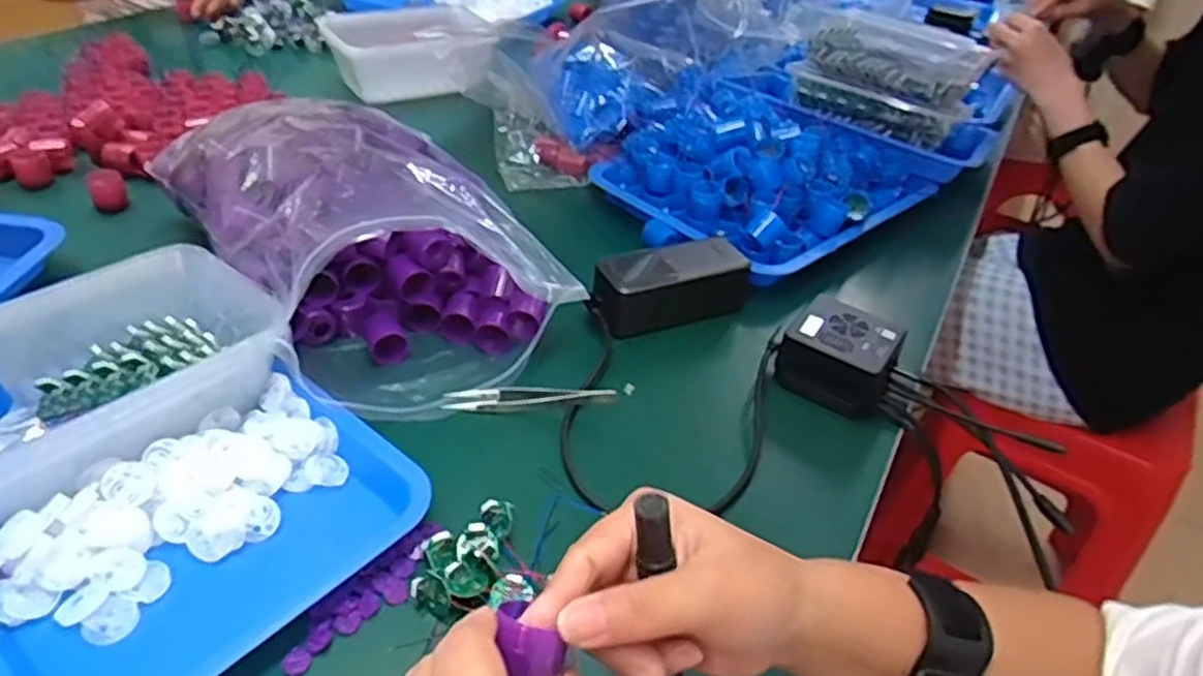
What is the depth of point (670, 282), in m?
0.638
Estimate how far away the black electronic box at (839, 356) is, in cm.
60.2
